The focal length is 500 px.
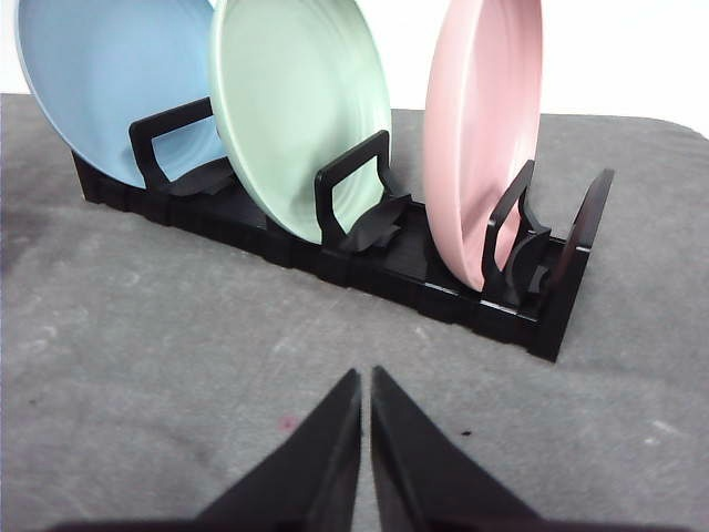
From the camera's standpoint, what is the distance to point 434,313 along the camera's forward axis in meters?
0.32

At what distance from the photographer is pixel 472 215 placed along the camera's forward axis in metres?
0.33

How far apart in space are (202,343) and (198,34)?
312 mm

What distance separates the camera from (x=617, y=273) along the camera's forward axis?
1.233ft

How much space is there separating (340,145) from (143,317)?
0.661 ft

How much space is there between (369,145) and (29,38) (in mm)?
243

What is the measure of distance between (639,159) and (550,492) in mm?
466

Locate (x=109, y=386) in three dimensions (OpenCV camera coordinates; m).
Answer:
(-0.135, 0.064, 0.266)

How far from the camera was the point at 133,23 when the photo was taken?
0.42 m

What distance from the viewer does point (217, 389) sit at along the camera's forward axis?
0.881ft

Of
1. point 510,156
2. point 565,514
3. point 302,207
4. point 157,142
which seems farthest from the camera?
point 157,142

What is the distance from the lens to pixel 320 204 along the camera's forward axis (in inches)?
13.09

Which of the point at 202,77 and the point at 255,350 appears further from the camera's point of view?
the point at 202,77

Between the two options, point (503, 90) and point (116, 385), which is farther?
point (503, 90)

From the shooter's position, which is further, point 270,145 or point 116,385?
point 270,145

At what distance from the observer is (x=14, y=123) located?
1.910ft

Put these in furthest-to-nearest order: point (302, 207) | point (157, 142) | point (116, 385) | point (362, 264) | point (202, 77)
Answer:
1. point (202, 77)
2. point (157, 142)
3. point (302, 207)
4. point (362, 264)
5. point (116, 385)

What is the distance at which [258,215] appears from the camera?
404 millimetres

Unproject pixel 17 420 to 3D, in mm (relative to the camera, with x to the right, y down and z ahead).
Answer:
(-169, 76, 244)

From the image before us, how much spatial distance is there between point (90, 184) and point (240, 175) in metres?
0.20

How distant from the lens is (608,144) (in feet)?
1.98

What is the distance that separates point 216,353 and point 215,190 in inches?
7.50

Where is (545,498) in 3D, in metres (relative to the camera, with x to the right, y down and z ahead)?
(0.081, 0.104, 0.225)
